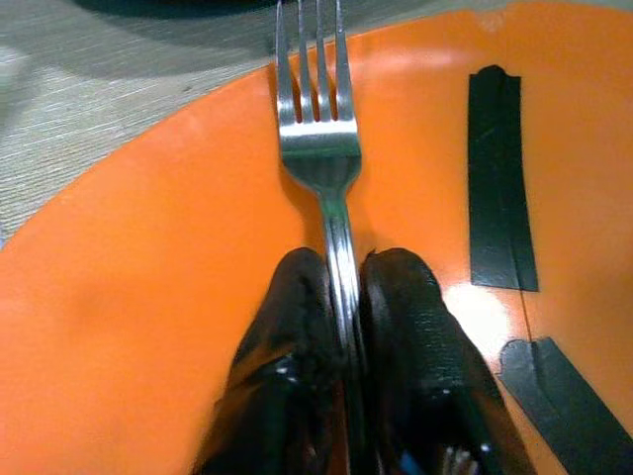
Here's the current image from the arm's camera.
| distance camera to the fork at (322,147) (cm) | 11.3 |
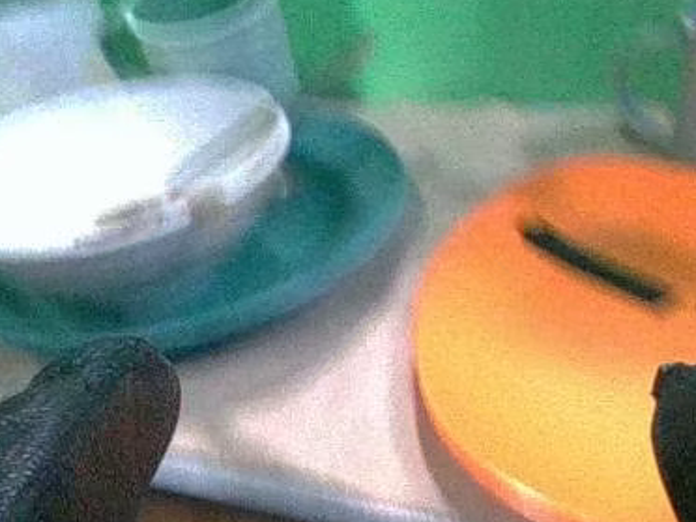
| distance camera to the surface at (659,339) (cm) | 28.3 |
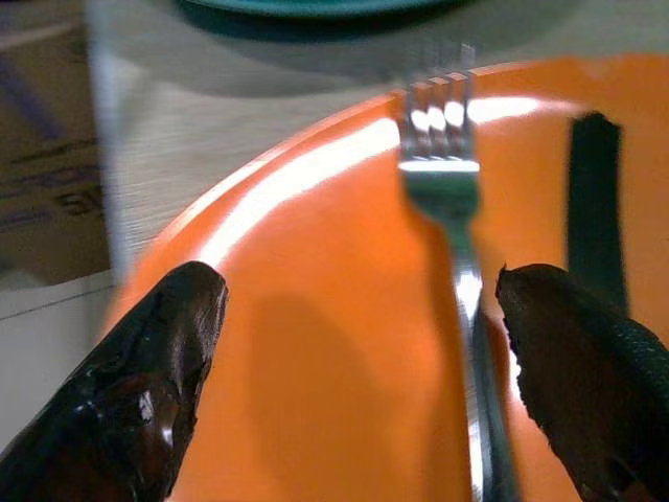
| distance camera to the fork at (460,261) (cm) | 12.0 |
